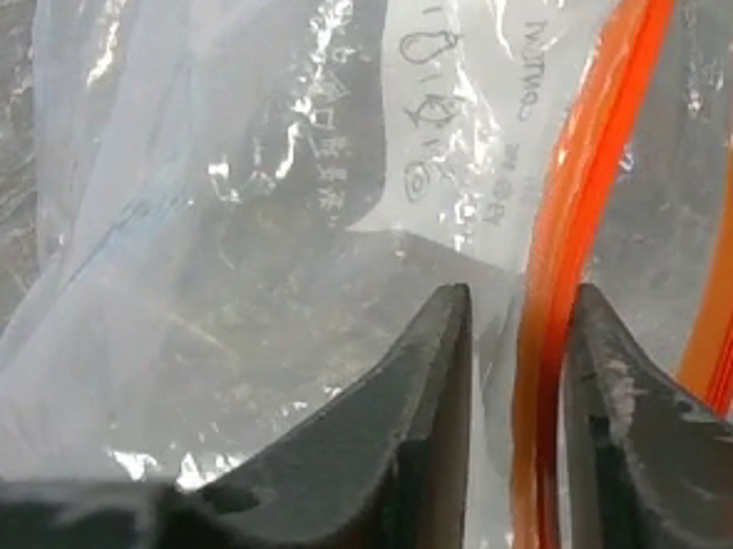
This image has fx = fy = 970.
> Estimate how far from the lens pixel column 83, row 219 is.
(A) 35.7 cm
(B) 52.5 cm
(A)
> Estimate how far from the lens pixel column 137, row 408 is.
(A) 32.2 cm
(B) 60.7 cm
(A)
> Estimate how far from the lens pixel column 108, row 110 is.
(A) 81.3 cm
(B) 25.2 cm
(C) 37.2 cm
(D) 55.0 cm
(C)
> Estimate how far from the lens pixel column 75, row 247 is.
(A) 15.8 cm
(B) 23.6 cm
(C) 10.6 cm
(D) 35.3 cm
(D)
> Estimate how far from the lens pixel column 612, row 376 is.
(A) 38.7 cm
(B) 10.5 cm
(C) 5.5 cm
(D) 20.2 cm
(B)
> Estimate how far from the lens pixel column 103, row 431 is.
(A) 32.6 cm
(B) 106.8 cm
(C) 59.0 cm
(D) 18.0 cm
(A)
